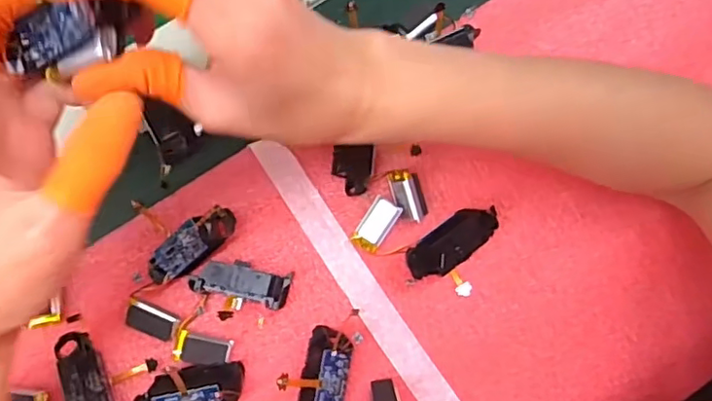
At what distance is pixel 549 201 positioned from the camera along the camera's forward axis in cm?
35.2

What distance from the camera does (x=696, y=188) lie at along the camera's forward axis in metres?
0.30

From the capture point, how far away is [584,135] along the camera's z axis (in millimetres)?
301

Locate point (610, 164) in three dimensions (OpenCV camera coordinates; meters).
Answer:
(0.132, -0.019, 0.307)

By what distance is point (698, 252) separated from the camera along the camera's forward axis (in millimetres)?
339

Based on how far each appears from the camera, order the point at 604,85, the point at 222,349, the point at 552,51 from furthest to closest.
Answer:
the point at 552,51, the point at 222,349, the point at 604,85

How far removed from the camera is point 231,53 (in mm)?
196

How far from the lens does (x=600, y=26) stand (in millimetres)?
372

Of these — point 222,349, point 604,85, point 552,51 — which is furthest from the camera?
point 552,51

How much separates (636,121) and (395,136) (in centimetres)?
12.5

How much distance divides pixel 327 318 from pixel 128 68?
17.6 cm

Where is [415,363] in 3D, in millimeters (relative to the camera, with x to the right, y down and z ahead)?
(34, 92, 332)

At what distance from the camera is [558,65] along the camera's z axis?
0.955 ft

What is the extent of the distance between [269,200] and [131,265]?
0.09m

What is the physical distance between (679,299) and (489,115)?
165mm

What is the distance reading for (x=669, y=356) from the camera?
335 mm

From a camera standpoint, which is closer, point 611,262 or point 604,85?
point 604,85

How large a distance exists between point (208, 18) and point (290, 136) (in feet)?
0.20

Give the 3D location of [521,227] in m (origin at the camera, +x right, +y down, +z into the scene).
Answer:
(0.098, 0.016, 0.349)

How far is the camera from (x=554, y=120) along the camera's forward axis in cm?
29.9

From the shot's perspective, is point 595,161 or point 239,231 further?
point 239,231

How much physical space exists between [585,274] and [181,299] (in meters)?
0.23
